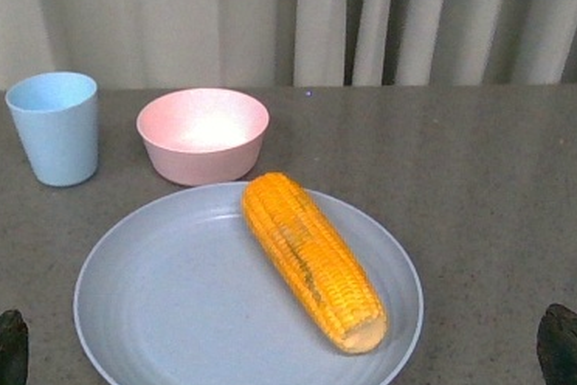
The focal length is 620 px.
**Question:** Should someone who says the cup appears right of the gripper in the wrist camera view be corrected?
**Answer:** yes

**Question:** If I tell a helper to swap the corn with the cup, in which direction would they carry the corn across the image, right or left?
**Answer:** left

